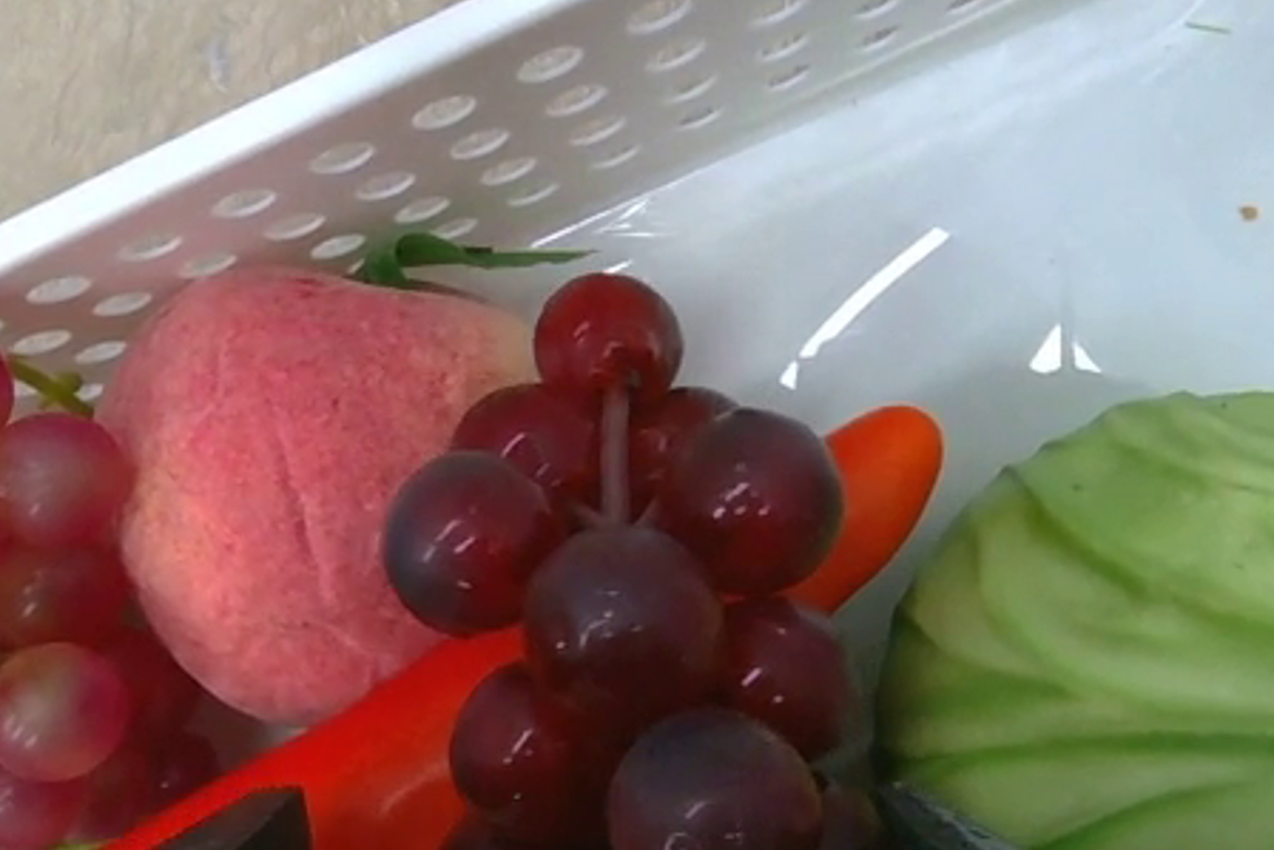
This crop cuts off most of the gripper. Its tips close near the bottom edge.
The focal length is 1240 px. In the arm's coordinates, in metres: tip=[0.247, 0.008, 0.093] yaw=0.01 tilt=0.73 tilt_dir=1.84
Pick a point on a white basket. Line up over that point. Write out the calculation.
White basket: at (1062, 115)
Going straight down, the gripper lands at: (582, 817)
Error right in the image ≈ 0.066 m
Error up in the image ≈ 0.100 m
Image right, in the arm's axes = (cos(yaw), sin(yaw)) = (cos(0.01), sin(0.01)) = (1.000, 0.010)
Image up, in the arm's axes = (-sin(yaw), cos(yaw)) = (-0.010, 1.000)
Move = error right × image right + error up × image up = 0.066 × (1.000, 0.010) + 0.100 × (-0.010, 1.000) = (0.065, 0.101) m
Goal = tip + move = (0.247, 0.008) + (0.065, 0.101) = (0.312, 0.109) m
Length of the move = √(0.065² + 0.101²) = 0.120 m
Lined up before moving (within 0.02 m)? 0.120 ≥ 0.02, so no
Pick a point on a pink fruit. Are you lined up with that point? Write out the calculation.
Pink fruit: at (300, 382)
Going straight down, the gripper lands at: (582, 817)
Error right in the image ≈ -0.039 m
Error up in the image ≈ 0.052 m
Image right, in the arm's axes = (cos(yaw), sin(yaw)) = (cos(0.01), sin(0.01)) = (1.000, 0.010)
Image up, in the arm's axes = (-sin(yaw), cos(yaw)) = (-0.010, 1.000)
Move = error right × image right + error up × image up = -0.039 × (1.000, 0.010) + 0.052 × (-0.010, 1.000) = (-0.040, 0.052) m
Goal = tip + move = (0.247, 0.008) + (-0.040, 0.052) = (0.207, 0.060) m
Length of the move = √((-0.040)² + 0.052²) = 0.066 m
Lined up (within 0.02 m)? 0.066 ≥ 0.02, so no
